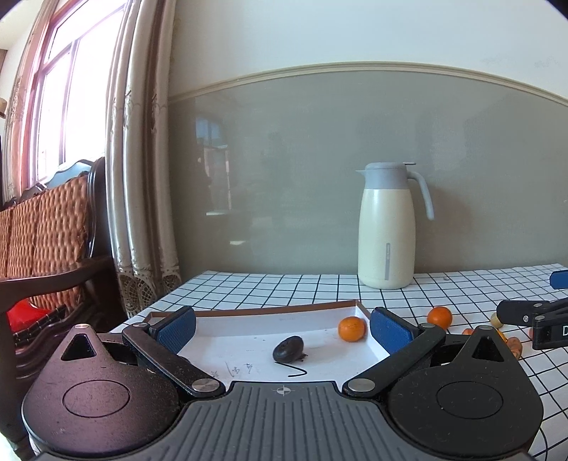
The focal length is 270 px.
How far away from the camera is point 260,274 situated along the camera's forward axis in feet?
2.352

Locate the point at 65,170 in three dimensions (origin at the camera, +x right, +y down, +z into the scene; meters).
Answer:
(-0.935, -0.317, 0.810)

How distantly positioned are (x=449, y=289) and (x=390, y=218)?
0.718 feet

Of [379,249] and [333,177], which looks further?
[333,177]

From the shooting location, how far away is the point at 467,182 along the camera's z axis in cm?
57.9

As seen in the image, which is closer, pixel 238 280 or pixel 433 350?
pixel 433 350

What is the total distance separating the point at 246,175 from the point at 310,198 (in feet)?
0.628

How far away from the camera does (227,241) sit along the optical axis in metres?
0.765

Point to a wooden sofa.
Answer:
[46,227]

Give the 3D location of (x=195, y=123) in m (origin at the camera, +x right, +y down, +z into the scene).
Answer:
(-0.274, -0.373, 0.724)

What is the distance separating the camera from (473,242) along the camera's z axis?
60.2 centimetres

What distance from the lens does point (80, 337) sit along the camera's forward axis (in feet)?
0.238

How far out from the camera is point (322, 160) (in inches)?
26.11

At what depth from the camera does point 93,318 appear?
0.664 metres

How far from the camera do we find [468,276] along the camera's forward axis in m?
0.561

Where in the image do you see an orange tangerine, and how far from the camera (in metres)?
[351,328], 0.357 metres

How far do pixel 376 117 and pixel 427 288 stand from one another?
0.446 metres

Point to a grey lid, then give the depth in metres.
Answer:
(385, 166), 0.516 metres

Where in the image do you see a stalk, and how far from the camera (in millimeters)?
[302,372], 307 millimeters

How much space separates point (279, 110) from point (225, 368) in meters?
0.637

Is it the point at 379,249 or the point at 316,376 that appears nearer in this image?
the point at 316,376
